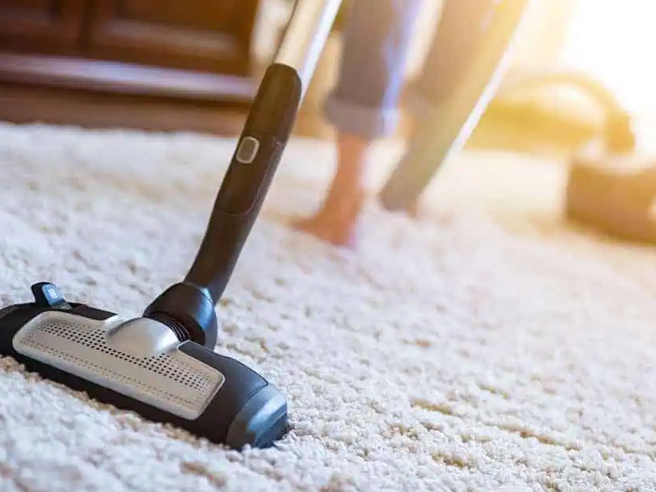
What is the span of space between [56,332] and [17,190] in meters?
0.49

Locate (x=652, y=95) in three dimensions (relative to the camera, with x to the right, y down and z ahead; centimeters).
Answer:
(95, -44, 265)

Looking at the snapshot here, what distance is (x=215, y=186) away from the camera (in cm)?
133

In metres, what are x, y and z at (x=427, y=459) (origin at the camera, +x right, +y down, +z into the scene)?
(0.07, 0.15, 0.64)

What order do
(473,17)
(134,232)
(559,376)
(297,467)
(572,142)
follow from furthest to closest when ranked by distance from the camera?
(572,142) → (473,17) → (134,232) → (559,376) → (297,467)

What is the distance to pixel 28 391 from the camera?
1.96 ft

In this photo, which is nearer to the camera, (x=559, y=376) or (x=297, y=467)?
(x=297, y=467)

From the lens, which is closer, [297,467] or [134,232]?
[297,467]

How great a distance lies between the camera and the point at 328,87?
2.35 metres

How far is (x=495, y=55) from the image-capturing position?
3.08 ft

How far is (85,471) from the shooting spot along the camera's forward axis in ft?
1.72

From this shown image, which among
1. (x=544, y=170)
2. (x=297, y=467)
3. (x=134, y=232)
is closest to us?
(x=297, y=467)

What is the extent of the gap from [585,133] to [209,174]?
161 centimetres

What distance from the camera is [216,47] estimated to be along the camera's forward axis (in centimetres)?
192

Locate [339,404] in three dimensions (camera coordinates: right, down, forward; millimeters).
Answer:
(9, 124, 700)

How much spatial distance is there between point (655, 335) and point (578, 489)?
45 cm

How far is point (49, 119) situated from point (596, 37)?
1.92 metres

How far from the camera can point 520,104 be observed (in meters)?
2.66

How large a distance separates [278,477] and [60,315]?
8.0 inches

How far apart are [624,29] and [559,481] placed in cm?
235

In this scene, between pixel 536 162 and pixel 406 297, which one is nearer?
pixel 406 297

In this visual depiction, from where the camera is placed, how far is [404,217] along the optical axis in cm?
137

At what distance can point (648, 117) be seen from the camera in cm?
266
